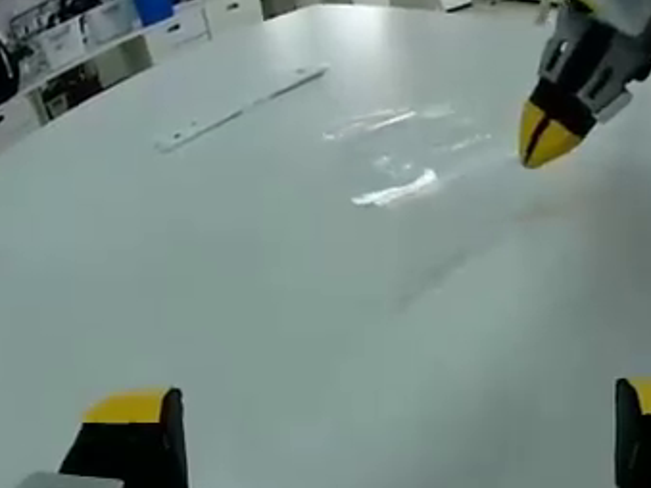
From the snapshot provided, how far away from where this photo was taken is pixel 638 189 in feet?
0.902

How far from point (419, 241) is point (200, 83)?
611 mm

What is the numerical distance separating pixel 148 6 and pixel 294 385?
259.4 centimetres

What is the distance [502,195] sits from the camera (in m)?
0.311

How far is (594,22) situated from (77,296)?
48.1 centimetres

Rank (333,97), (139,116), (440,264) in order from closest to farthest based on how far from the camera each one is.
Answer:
(440,264) → (333,97) → (139,116)

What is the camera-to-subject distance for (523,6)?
380.0 centimetres

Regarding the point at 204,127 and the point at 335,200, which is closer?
the point at 335,200

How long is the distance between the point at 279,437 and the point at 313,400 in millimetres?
29

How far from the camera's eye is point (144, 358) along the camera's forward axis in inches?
10.38

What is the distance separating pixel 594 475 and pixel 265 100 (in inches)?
22.83

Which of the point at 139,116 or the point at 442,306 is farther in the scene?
the point at 139,116

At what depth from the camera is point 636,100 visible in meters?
0.385

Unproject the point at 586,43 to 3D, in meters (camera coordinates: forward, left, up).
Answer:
(0.218, -0.182, 0.141)

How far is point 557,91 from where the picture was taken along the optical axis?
24.5 cm

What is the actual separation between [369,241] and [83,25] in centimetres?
266.1

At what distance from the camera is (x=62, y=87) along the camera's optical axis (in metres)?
3.867

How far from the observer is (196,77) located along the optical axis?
0.758 metres

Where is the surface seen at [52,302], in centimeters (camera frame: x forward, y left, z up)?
(32.8, 26.8, -6.3)

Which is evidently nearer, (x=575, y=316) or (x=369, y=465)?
(x=369, y=465)

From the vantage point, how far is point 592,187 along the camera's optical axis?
0.958ft

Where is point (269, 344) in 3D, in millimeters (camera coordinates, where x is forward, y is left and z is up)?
(254, 37, -64)

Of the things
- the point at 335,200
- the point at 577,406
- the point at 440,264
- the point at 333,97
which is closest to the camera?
the point at 577,406
